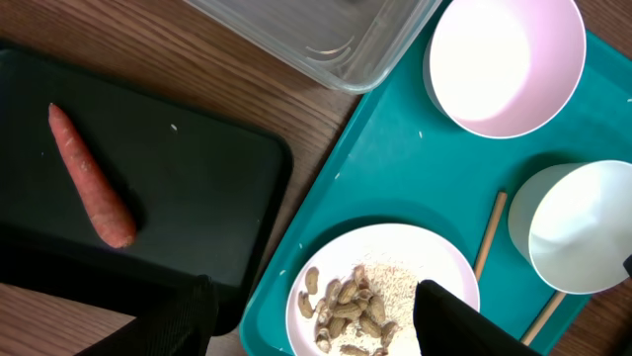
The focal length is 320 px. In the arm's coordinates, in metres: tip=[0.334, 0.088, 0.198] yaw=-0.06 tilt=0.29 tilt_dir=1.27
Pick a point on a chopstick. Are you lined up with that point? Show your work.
Chopstick: pixel (501, 198)
Where the gripper would land: (300, 176)
Gap right in the picture ≈ 0.190 m
Gap up in the picture ≈ -0.019 m
Picture right, in the arm's axes = (cos(yaw), sin(yaw)) = (cos(-0.06), sin(-0.06)) = (0.998, -0.060)
Picture up, in the arm's axes = (-sin(yaw), cos(yaw)) = (0.060, 0.998)
Move = gap right · picture right + gap up · picture up = 0.190 · (0.998, -0.060) + (-0.019) · (0.060, 0.998) = (0.188, -0.030) m
New position = tip + move = (0.334, 0.088) + (0.188, -0.030) = (0.522, 0.058) m
Length of the move = √(0.188² + (-0.030)²) = 0.190 m
Lined up (within 0.02 m)? 0.190 ≥ 0.02, so no
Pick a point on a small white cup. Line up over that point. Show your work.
Small white cup: pixel (571, 204)
Where the gripper would land: (300, 176)
Gap right in the picture ≈ 0.264 m
Gap up in the picture ≈ -0.025 m
Picture right, in the arm's axes = (cos(yaw), sin(yaw)) = (cos(-0.06), sin(-0.06)) = (0.998, -0.060)
Picture up, in the arm's axes = (-sin(yaw), cos(yaw)) = (0.060, 0.998)
Move = gap right · picture right + gap up · picture up = 0.264 · (0.998, -0.060) + (-0.025) · (0.060, 0.998) = (0.262, -0.041) m
New position = tip + move = (0.334, 0.088) + (0.262, -0.041) = (0.596, 0.047) m
Length of the move = √(0.262² + (-0.041)²) = 0.265 m
Lined up before moving (within 0.02 m)? 0.265 ≥ 0.02, so no
